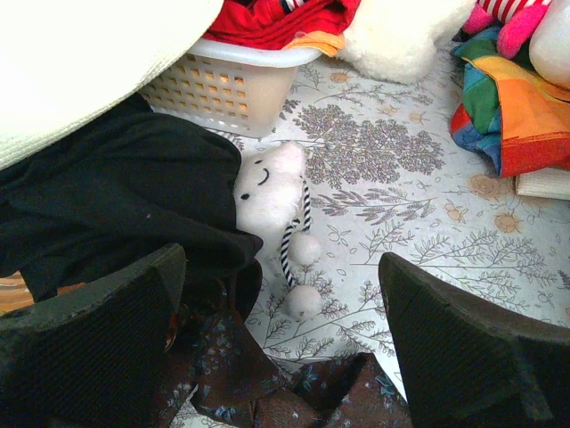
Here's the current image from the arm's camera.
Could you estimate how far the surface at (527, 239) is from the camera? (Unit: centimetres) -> 29.0 cm
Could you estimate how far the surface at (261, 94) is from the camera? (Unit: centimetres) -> 27.4 cm
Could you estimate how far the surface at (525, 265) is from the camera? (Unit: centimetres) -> 27.8 cm
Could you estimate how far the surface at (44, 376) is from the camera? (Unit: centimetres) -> 6.6 cm
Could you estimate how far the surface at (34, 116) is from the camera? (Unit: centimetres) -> 17.9 cm
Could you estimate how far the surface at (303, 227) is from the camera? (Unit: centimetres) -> 26.2 cm
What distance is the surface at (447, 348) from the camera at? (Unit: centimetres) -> 8.8 cm
